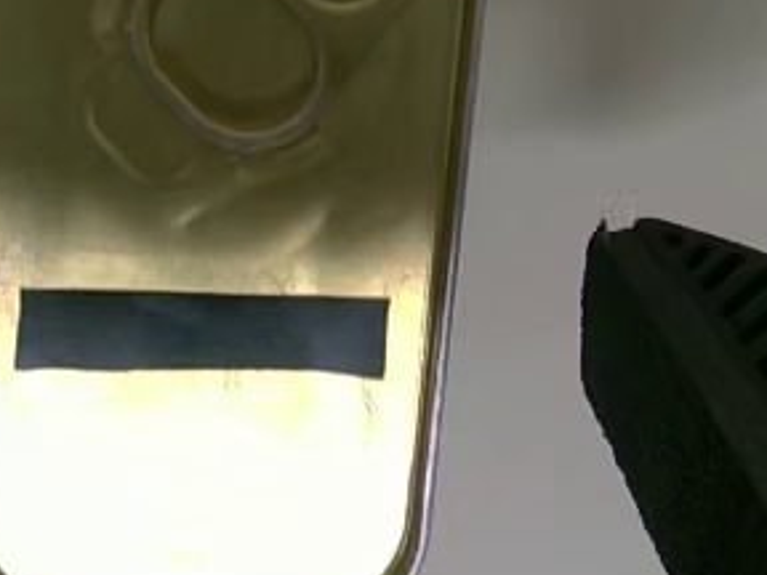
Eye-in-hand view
1. What is the longest measurement of the dark strip? I need it in millimeters. Roughly is fine. Use a full sentence.
From one end to the other, the dark strip is roughly 43 millimetres.
2. what is distance of the dark strip to the camera
I need it in millimeters. Roughly is fine. Use a full sentence.
From the lens, the dark strip is about 122 millimetres away.
